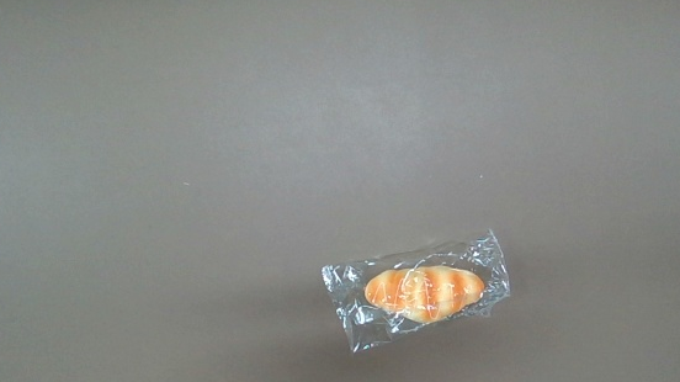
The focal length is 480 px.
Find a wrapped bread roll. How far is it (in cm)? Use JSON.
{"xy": [421, 291], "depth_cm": 53.6}
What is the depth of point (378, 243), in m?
0.555
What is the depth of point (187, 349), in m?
0.573
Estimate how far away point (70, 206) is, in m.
0.548
